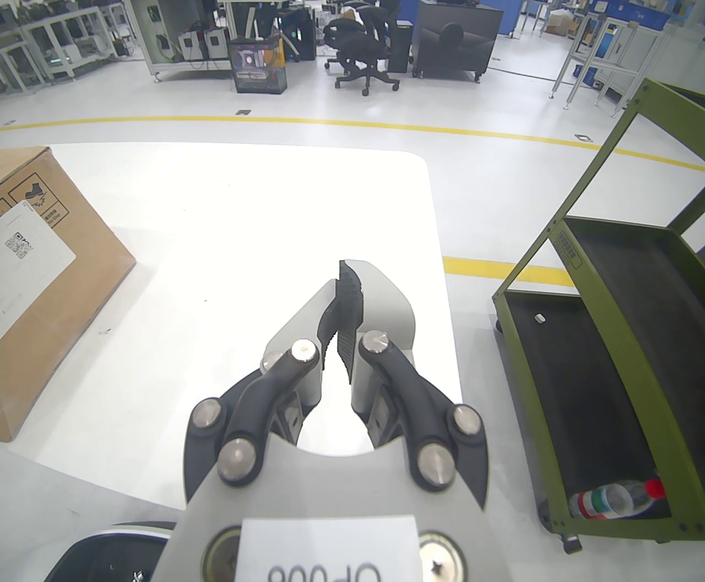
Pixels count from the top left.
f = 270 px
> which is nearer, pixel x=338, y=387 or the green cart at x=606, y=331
pixel x=338, y=387
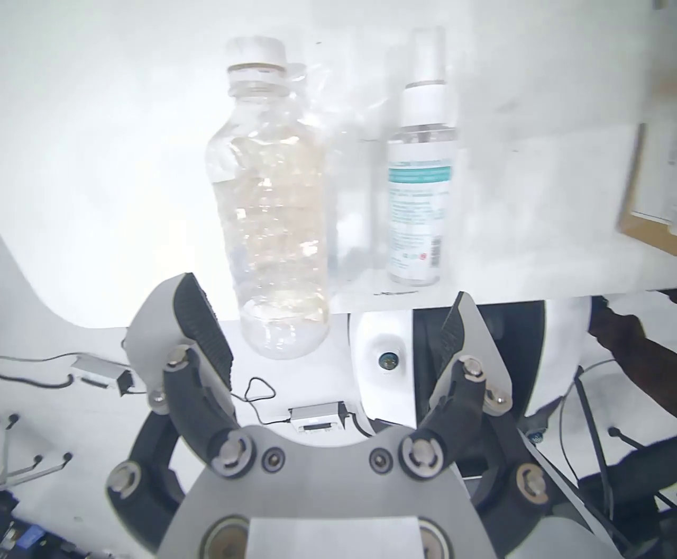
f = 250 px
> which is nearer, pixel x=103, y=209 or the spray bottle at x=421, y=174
spray bottle at x=421, y=174
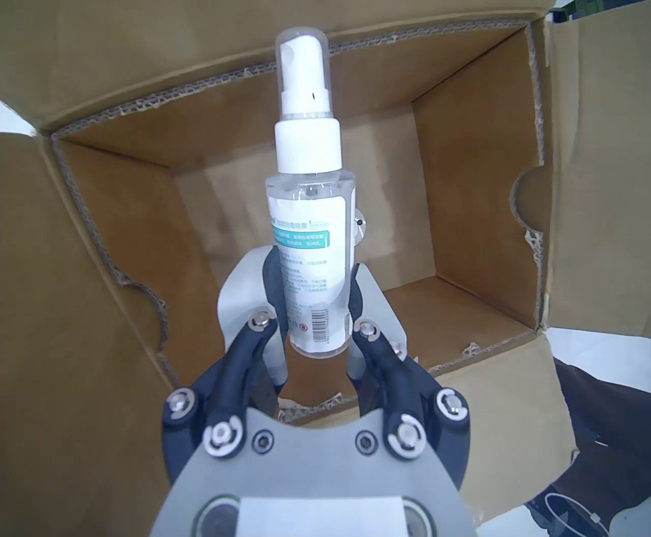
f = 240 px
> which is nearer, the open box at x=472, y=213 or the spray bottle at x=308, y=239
spray bottle
